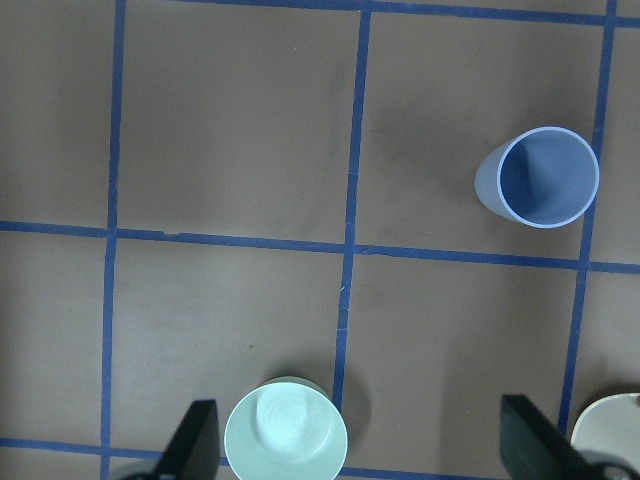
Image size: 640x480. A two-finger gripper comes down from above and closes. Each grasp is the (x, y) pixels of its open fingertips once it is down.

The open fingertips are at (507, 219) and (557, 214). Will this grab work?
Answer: No

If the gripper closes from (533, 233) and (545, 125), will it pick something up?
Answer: Yes

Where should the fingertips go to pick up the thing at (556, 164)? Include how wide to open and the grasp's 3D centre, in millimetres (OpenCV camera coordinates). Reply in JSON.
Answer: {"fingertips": [[530, 124], [535, 232]], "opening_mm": 90, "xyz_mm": [176, -51, 389]}

